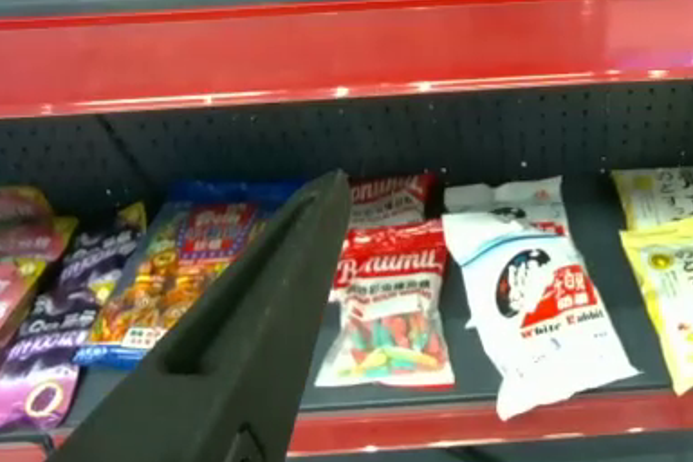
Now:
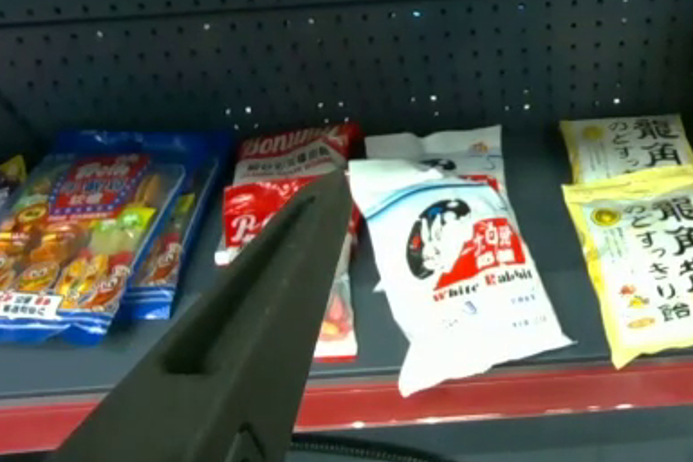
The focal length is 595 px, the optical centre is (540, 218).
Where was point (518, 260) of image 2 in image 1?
[592, 302]
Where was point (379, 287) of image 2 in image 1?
[471, 324]
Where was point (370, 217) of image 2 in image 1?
[464, 264]
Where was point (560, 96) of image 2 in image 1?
[613, 150]
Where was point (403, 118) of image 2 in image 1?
[474, 169]
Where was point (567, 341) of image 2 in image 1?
[634, 372]
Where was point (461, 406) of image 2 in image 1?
[544, 427]
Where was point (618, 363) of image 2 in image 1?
[679, 391]
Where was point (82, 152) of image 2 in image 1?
[196, 201]
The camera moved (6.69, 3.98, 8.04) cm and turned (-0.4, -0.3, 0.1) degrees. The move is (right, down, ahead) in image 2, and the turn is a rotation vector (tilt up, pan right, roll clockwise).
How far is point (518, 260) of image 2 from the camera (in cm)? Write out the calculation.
Match in image 1: (592, 302)
Lens distortion: small
Corrected for the turn = (592, 302) rotated by (0.4, 0.3, -0.1) degrees = (595, 298)
Shift in x = 595 − 518 = 77 px
Pixels from centre = 595 − 540 = 55 px
Depth = (focal length × move right − pixels from centre × move ahead) / shift = (595 × 6.69 − 55 × 8.04) / 77 = (3980.55 − 442.2) / 77 = 3538.35 / 77 = 46.0 cm
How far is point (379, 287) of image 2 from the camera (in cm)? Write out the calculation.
Match in image 1: (471, 324)
Lens distortion: small
Corrected for the turn = (471, 324) rotated by (0.4, 0.3, -0.1) degrees = (474, 320)
Shift in x = 474 − 379 = 95 px
Pixels from centre = 474 − 540 = -66 px
Depth = (focal length × move right − pixels from centre × move ahead) / shift = (595 × 6.69 − (-66) × 8.04) / 95 = (3980.55 − (-530.64)) / 95 = 4511.19 / 95 = 47.5 cm
